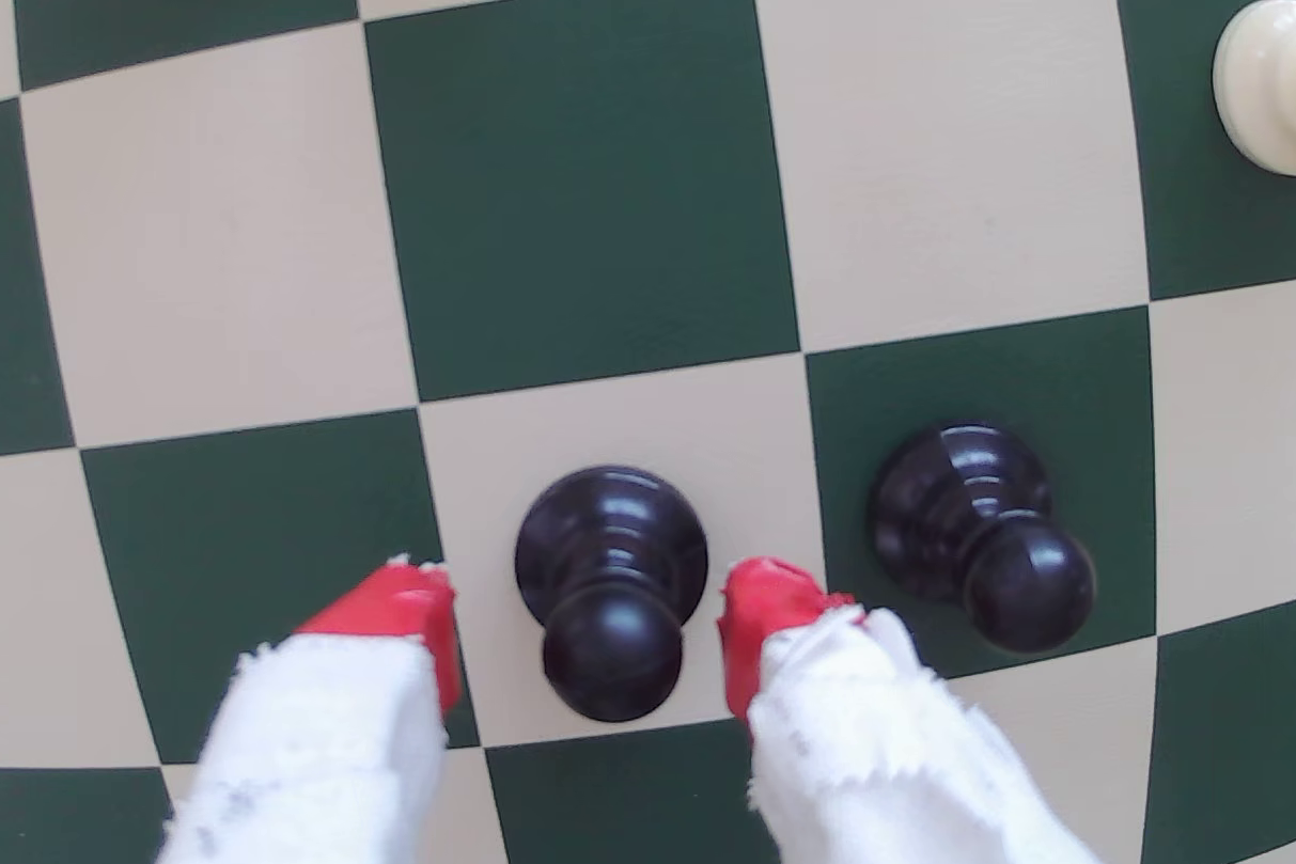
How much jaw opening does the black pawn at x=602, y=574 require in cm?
1.7 centimeters
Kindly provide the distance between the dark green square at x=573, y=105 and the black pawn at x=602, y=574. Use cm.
4.4 centimeters
